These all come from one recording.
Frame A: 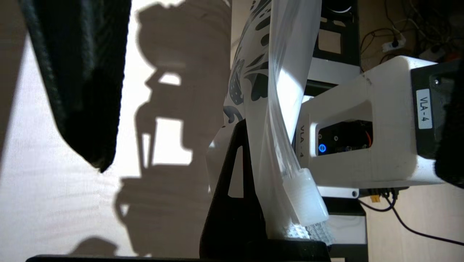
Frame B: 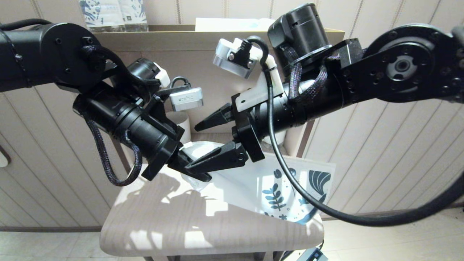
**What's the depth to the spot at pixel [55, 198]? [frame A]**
8.5 in

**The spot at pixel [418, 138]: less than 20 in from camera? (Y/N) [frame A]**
Y

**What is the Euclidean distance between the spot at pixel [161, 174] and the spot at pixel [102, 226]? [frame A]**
2.9 in

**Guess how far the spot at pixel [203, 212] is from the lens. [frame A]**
10.1 in

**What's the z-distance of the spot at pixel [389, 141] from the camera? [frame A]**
10.5 in

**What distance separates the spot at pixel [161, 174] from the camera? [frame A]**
9.8 in

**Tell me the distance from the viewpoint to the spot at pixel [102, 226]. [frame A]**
8.8 in

